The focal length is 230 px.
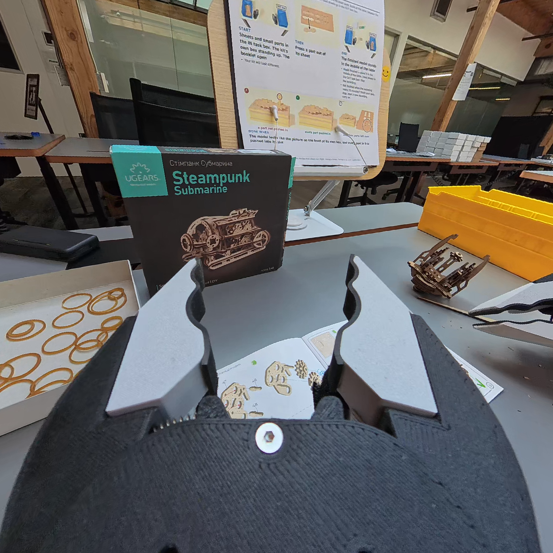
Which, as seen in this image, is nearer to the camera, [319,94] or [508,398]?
[508,398]

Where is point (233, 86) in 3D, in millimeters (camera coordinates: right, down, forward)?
(-62, -272, 332)

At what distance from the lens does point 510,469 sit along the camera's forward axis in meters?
0.048

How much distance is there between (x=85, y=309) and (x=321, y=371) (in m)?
0.280

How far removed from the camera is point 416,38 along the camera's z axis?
415.3 cm

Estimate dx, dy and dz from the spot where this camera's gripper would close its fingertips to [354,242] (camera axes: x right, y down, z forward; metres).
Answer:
(0.169, -0.058, 0.344)

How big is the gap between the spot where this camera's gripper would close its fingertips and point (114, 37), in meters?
4.363

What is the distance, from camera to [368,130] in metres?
0.444

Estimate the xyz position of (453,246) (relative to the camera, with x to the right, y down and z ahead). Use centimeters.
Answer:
(40.2, -6.7, 52.6)

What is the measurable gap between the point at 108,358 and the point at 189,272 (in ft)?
0.165

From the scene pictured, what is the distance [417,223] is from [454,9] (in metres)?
6.474

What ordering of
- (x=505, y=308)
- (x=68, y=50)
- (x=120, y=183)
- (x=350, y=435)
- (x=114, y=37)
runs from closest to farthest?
1. (x=350, y=435)
2. (x=120, y=183)
3. (x=505, y=308)
4. (x=68, y=50)
5. (x=114, y=37)

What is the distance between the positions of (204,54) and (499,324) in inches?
174.99

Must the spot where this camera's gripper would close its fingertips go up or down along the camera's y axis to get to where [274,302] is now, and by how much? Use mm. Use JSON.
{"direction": "down", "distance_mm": 49}

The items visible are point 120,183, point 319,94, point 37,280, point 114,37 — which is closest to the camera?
point 120,183

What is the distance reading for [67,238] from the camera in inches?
14.38

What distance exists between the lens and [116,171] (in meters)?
0.209

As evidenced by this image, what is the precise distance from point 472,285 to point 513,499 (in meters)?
0.457

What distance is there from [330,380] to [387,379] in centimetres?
2.1

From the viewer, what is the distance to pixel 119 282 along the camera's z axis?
0.317m

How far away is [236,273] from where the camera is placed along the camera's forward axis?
0.342 m

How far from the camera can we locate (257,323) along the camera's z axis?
28.1 cm

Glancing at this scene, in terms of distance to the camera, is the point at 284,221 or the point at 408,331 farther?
the point at 284,221

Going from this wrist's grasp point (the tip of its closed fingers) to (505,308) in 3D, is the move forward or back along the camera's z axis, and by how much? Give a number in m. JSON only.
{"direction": "forward", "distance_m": 0.094}

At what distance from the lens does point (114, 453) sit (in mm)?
52

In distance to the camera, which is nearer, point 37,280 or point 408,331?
point 408,331

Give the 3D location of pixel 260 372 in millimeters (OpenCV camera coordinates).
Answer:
(-15, 92, 222)
